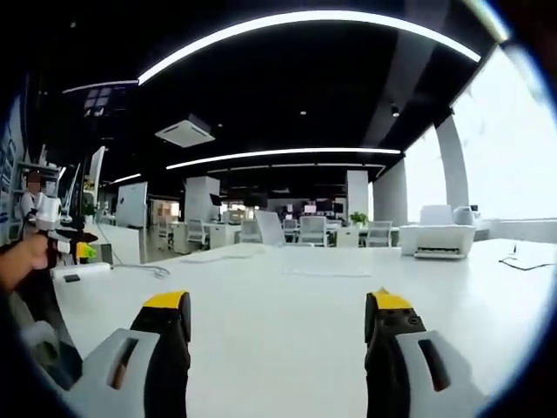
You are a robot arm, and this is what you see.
With pixel (422, 219) as zero, what's the depth of pixel (174, 126)? Round it.
1.7m

Depth to pixel (356, 171), please. Round it.
5.2m

What is the Euclidean distance between pixel (352, 234) and pixel (356, 171)? Round it.
3.0m

If you measured straight from pixel (427, 140) to pixel (232, 185) with a ruler, what would you get? Round it.
5.2m

Give me the range from the camera to pixel (352, 234). Round it.
3.0m

How far does pixel (232, 185) lie from the point of view of this shot? Round it.
5.3m

Camera-to-pixel (427, 140) range? Round it.
2.5m

Judge whether pixel (322, 320) lies more than 0.6m away from the camera. Return a boolean.
false

